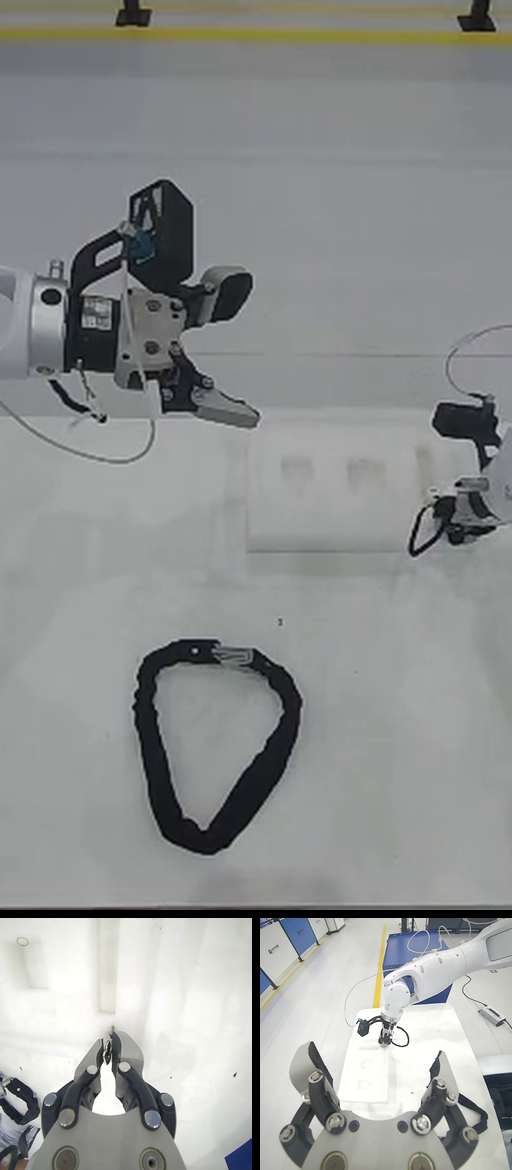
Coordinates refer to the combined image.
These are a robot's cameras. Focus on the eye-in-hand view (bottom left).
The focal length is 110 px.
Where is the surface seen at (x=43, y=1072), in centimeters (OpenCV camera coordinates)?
(-17.8, 6.2, 22.5)

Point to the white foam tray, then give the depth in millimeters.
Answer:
[37,1014], 142 millimeters

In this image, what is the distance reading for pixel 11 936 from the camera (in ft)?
0.305

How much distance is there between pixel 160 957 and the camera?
10.6 centimetres

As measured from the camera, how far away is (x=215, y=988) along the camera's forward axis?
126mm

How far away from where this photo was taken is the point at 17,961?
0.355ft

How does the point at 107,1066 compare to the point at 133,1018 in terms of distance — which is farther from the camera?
the point at 107,1066

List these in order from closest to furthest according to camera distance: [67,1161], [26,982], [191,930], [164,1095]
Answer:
1. [67,1161]
2. [164,1095]
3. [191,930]
4. [26,982]

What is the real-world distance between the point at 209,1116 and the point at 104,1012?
0.898ft

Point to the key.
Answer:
(107,1055)

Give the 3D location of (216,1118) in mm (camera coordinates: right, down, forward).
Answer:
(176, 145, 225)

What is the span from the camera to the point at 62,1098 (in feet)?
0.230

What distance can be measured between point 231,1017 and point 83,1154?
0.618 feet

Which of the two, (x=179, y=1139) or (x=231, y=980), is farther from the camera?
(x=179, y=1139)

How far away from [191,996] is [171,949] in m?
0.055

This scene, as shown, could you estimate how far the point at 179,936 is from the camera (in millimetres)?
96

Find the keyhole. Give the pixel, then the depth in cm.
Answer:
(2, 1095), 22.0 cm

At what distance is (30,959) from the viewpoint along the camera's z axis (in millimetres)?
109

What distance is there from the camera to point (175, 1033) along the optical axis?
6.12 inches

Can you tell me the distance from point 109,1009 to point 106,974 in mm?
39
